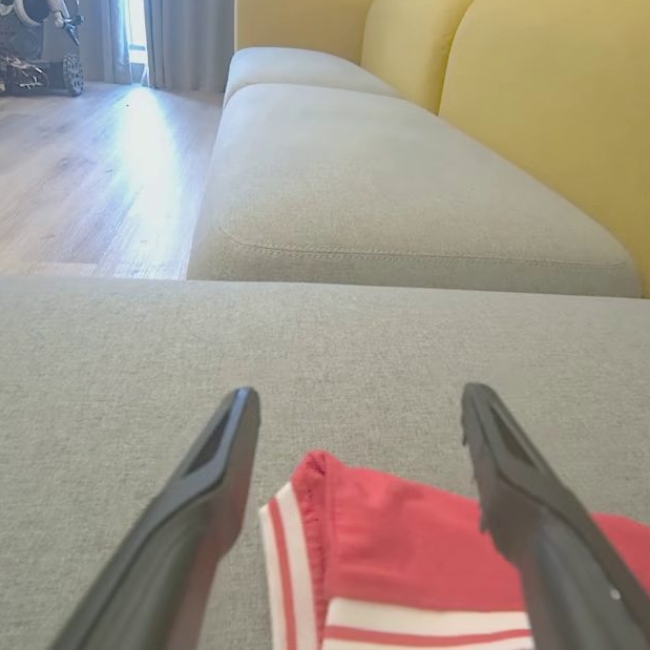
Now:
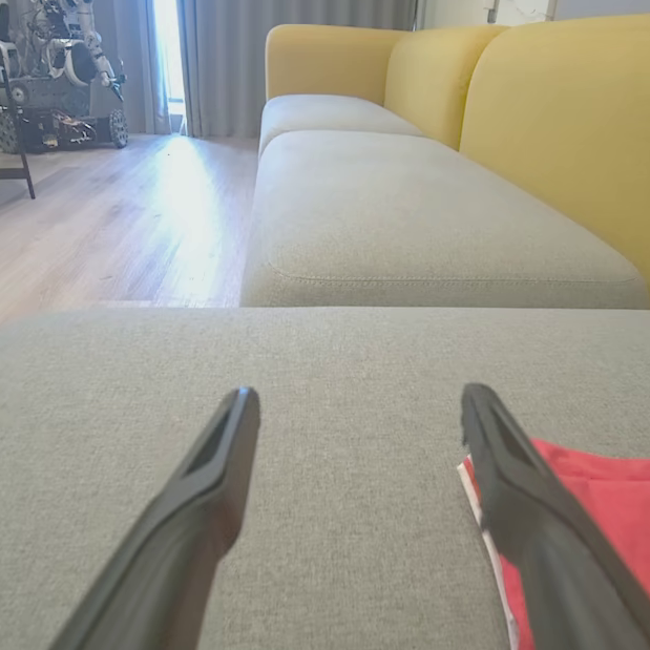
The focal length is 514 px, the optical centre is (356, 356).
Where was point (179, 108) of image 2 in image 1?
[140, 56]
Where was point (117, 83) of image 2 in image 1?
[72, 24]
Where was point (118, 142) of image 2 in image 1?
[72, 89]
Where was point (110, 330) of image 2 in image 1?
[2, 305]
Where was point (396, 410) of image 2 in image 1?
[359, 426]
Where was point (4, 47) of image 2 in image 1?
out of view
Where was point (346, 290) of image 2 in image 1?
[307, 262]
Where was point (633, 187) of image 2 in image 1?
[627, 161]
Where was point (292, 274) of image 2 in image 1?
[246, 242]
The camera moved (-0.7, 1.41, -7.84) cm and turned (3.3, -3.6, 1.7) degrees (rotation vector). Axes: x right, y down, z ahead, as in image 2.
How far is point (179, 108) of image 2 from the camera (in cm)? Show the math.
Match in image 1: (140, 56)
Lens distortion: small
With the camera's turn undone = (140, 56) rotated by (-3.3, 3.6, -1.7) degrees = (175, 107)
Disparity in x = 175 - 179 = -4 px, too small to triangulate
Depth ~ 345.9 cm
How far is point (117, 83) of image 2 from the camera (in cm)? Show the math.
Match in image 1: (72, 24)
Lens distortion: too large to triangulate
Depth ~ 293.2 cm
